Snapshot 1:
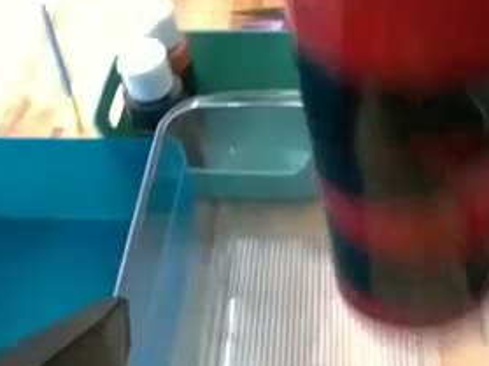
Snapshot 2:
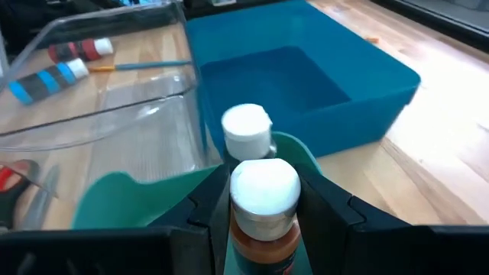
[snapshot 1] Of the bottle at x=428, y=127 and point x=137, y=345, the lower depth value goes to the bottle at x=428, y=127.
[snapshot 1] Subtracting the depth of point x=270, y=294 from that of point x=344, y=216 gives -24 centimeters.
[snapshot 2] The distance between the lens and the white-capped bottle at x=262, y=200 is 9 centimeters.
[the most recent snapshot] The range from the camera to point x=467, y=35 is 37 centimeters.
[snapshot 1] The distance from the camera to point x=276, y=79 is 40 centimeters.
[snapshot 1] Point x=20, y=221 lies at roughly 38 centimeters from the camera.
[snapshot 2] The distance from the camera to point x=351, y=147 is 24 centimeters.
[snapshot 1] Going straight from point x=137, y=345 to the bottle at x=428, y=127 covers 20 centimeters.
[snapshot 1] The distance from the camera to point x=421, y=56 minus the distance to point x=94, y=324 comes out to -3 centimeters.
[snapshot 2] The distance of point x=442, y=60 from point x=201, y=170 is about 37 centimeters.
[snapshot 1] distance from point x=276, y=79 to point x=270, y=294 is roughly 16 centimeters
